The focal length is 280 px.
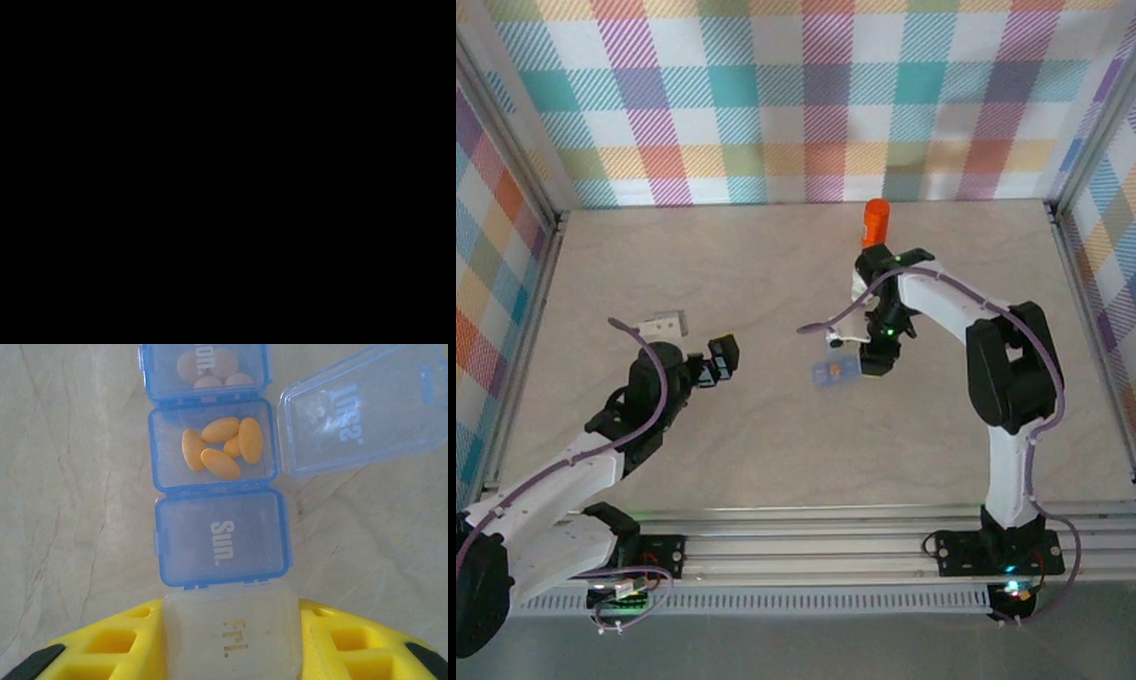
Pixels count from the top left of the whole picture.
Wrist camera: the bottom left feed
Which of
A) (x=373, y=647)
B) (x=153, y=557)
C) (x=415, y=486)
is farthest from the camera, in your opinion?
(x=153, y=557)

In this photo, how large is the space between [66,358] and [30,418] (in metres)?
0.03

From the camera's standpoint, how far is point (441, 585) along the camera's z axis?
12.2cm

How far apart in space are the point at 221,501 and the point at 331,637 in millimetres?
46

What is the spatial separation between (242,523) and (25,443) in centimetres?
11.7

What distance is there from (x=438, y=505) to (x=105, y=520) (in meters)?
0.15

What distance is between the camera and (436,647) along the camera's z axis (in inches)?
5.06

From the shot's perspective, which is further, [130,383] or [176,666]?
[130,383]

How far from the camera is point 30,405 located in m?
0.13

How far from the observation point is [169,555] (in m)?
0.08

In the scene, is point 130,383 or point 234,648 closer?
point 234,648

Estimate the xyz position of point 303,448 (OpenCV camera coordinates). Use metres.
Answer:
(0.028, -0.022, 0.093)

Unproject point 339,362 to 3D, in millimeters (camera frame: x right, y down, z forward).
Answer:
(46, -59, 106)

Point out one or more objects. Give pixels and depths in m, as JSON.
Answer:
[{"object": "blue translucent pill box", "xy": [220, 541], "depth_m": 0.081}]

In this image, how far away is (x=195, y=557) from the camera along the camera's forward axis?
8.1cm

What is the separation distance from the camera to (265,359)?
8.6 centimetres

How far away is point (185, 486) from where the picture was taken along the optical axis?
8.7 centimetres

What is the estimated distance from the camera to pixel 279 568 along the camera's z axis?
81 mm
